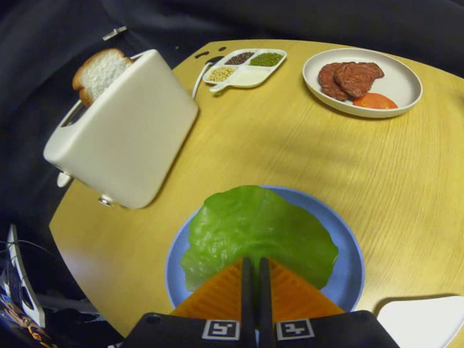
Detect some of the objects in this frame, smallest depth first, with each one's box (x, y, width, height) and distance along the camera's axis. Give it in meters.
1. green lettuce leaf: [181, 185, 157, 105]; 0.154 m
2. blue plate: [165, 185, 200, 127]; 0.166 m
3. bread slice: [72, 49, 61, 58]; 0.197 m
4. white toaster: [43, 49, 156, 160]; 0.231 m
5. tomato slice: [353, 92, 45, 17]; 0.278 m
6. brown meat patty: [334, 62, 42, 36]; 0.286 m
7. white plate: [303, 48, 120, 70]; 0.289 m
8. brown meat patty: [318, 63, 31, 38]; 0.305 m
9. white plate: [203, 48, 84, 40]; 0.382 m

